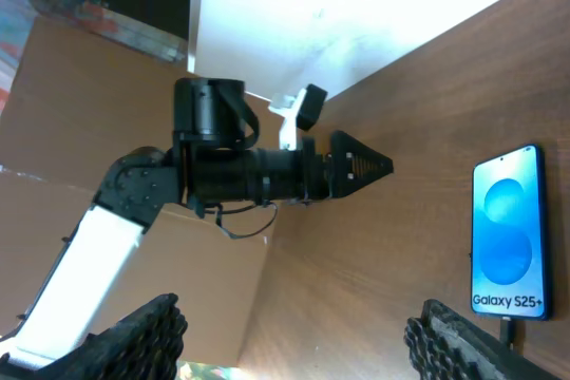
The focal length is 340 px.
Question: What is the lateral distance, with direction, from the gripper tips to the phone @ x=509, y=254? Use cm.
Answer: Right by 18.9 centimeters.

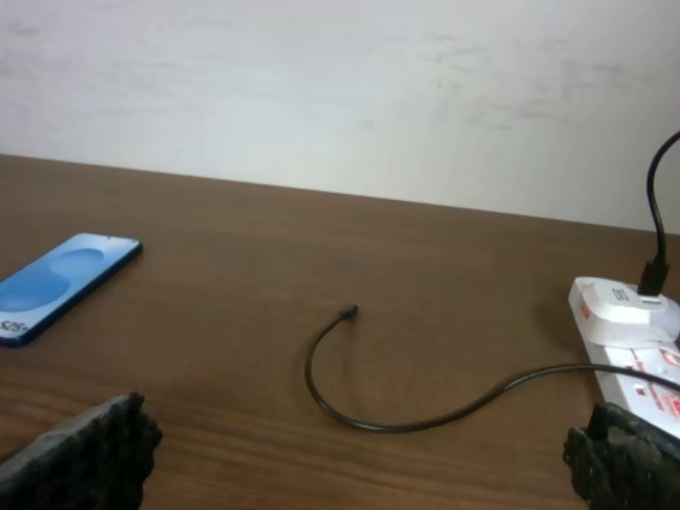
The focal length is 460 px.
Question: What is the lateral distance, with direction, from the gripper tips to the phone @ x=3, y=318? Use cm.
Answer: Left by 28.4 centimeters.

